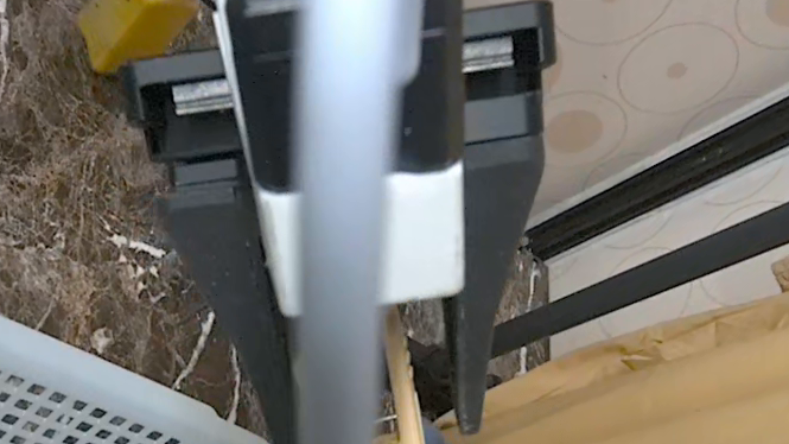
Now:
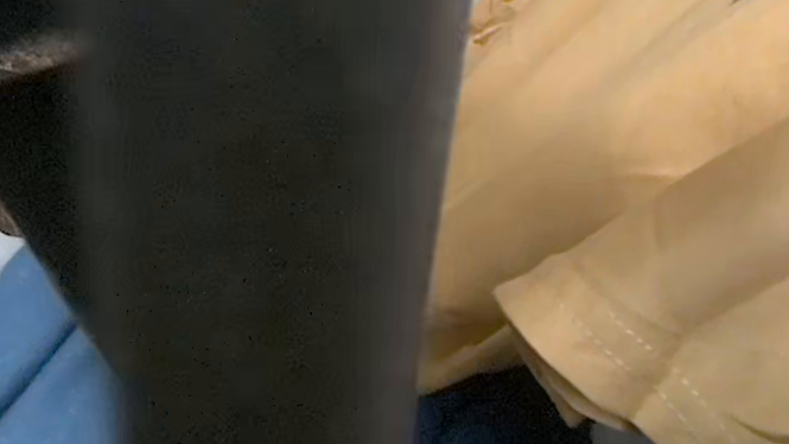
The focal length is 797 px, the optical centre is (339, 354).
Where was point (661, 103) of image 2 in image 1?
out of view
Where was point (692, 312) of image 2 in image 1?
out of view
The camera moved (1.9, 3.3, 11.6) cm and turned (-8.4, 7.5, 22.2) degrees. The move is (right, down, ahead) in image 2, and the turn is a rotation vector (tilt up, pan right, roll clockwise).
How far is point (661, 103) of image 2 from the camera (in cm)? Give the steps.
In image 1: out of view, so can't triangulate
Depth by eye ≈ 25.2 cm
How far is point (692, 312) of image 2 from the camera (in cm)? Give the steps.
In image 1: out of view, so can't triangulate
Depth by eye ≈ 16.8 cm
